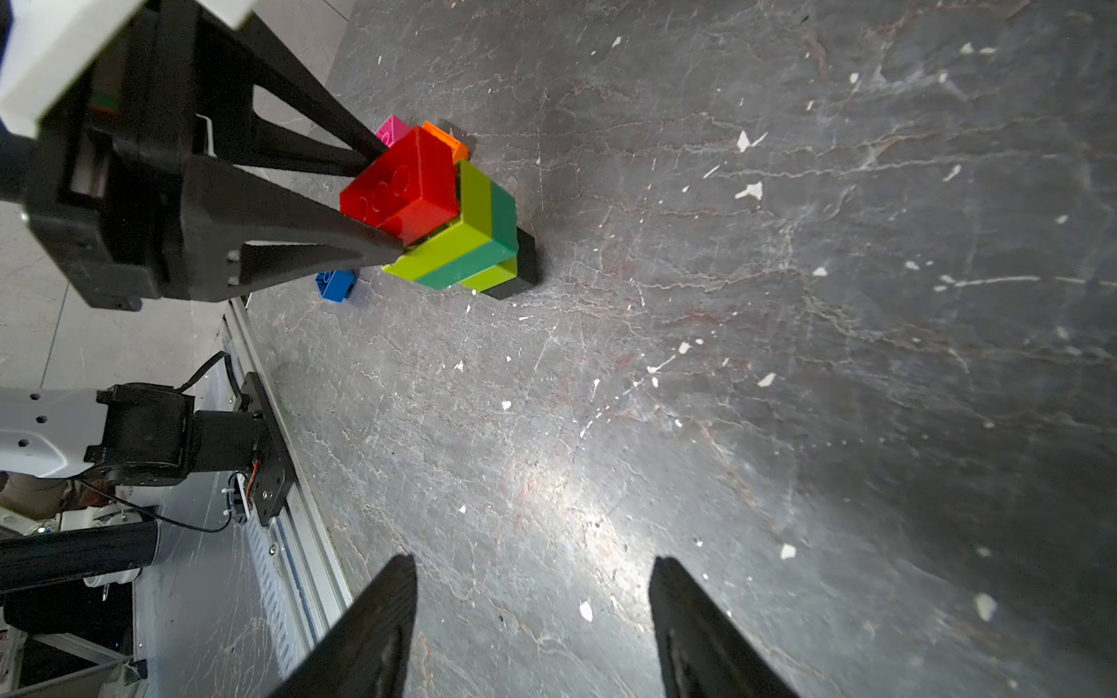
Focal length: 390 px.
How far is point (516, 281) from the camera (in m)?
0.240
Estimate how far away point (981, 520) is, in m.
0.123
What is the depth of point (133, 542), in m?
0.658
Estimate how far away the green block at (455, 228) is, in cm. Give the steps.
True span ~ 6.2 cm
Edges: (418, 280), (490, 180)
Apparent span = sqrt((490 - 418)**2 + (280 - 180)**2) = 123 px
Depth = focal length * true span / apparent span = 390 * 6.2 / 123 = 19.7 cm
